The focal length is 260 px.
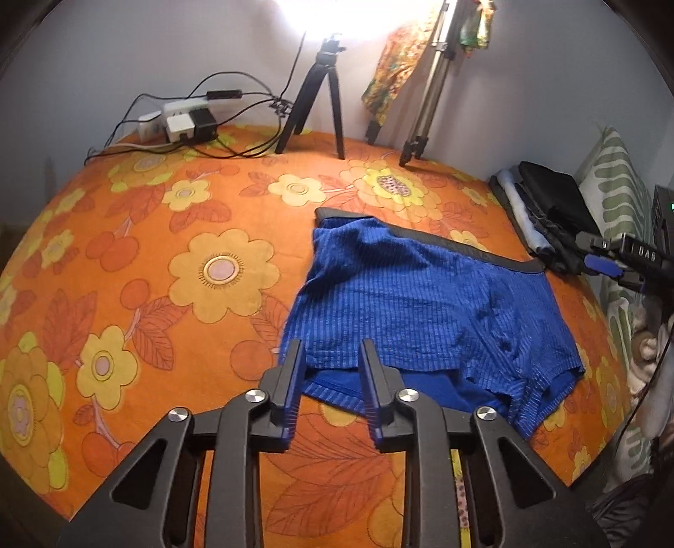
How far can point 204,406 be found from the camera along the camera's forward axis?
0.475ft

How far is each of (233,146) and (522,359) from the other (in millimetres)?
502

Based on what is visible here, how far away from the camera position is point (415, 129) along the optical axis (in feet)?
1.254

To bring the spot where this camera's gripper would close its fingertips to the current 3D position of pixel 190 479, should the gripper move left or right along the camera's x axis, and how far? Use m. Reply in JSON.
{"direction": "left", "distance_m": 0.041}

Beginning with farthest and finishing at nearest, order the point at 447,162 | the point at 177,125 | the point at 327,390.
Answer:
the point at 447,162 > the point at 177,125 > the point at 327,390

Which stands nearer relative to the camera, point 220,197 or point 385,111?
point 220,197

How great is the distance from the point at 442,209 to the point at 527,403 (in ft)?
0.997

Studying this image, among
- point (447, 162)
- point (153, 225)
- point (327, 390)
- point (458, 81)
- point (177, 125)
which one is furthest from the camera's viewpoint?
point (447, 162)

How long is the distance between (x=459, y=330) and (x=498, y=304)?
0.090 m

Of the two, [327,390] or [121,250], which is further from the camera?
[121,250]

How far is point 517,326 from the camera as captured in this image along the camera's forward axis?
0.237m

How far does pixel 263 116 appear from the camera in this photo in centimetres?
43.3

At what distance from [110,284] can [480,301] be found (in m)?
0.375

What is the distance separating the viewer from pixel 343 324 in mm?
205

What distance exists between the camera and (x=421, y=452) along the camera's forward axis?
53 millimetres

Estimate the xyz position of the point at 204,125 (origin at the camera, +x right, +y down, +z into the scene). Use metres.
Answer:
(-0.217, -0.263, 0.345)

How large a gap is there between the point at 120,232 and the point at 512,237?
60.3cm

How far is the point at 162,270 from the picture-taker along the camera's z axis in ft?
0.666

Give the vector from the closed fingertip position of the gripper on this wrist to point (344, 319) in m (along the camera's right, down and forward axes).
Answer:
(0.010, -0.003, 0.077)

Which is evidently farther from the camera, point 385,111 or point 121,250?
point 385,111

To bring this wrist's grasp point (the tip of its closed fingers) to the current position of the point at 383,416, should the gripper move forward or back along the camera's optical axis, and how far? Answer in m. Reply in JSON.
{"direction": "back", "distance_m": 0.057}

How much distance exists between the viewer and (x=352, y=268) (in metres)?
0.235

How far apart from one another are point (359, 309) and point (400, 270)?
0.222ft

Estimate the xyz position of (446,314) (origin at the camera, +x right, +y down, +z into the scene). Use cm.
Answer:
(10.7, 3.2, 22.5)

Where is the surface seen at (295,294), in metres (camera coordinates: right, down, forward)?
(-0.032, 0.012, 0.217)

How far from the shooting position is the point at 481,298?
246 millimetres

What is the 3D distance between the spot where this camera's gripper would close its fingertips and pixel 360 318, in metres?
0.085
